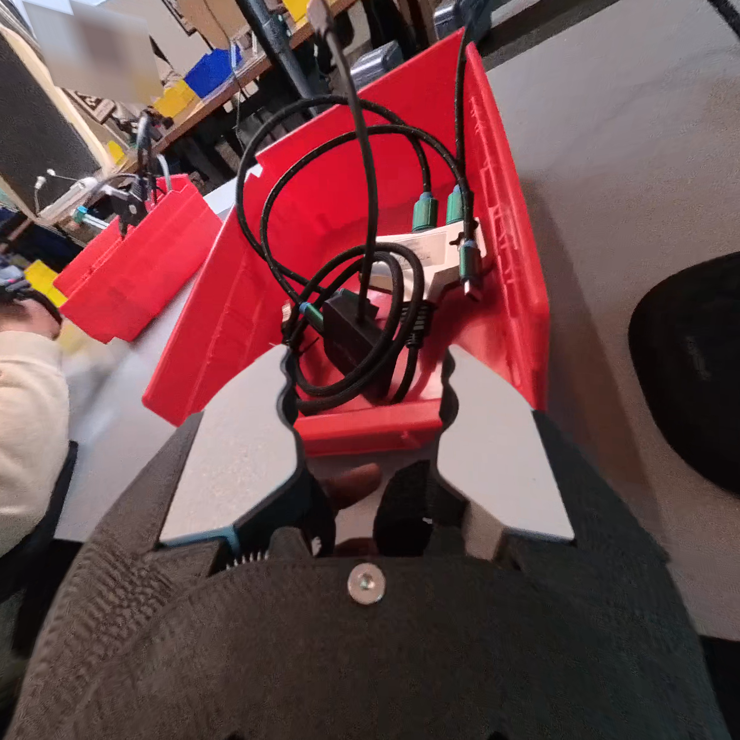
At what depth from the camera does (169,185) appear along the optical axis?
520mm

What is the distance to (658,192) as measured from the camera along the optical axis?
21.3 cm

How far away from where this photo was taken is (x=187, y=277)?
553 mm

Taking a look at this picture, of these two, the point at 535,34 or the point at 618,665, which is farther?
the point at 535,34

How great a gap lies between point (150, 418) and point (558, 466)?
0.451m

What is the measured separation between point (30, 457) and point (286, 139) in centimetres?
45.2

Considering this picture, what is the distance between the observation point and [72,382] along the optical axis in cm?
57.8

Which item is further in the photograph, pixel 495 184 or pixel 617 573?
pixel 495 184

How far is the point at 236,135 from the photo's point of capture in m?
1.972

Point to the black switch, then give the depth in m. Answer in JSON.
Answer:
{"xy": [352, 340], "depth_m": 0.197}

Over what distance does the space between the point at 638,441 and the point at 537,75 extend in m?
0.414

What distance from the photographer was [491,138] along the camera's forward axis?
0.170 m

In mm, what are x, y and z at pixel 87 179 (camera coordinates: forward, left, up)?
(632, 575, 388)

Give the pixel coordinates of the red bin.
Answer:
(516, 280)

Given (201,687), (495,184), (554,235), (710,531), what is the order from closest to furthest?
(201,687), (710,531), (495,184), (554,235)

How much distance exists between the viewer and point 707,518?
131 mm

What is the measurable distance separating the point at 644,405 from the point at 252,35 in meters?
2.195

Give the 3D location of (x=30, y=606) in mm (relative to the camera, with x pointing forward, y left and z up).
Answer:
(387, 423, -294)

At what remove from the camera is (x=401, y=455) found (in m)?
0.206
